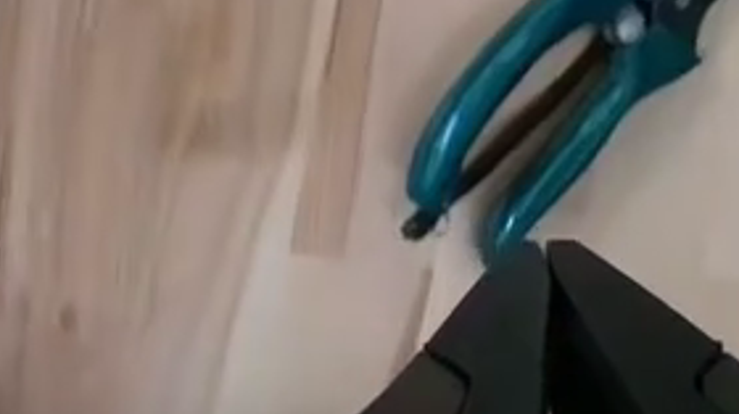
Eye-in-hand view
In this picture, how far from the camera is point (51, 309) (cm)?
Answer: approximately 25.1 centimetres
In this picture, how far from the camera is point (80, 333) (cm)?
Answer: approximately 25.4 centimetres
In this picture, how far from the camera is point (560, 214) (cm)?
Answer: approximately 26.5 centimetres
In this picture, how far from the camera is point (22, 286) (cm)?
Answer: approximately 24.8 centimetres
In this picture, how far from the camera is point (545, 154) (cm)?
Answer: approximately 24.7 centimetres
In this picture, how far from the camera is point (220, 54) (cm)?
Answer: approximately 23.8 centimetres
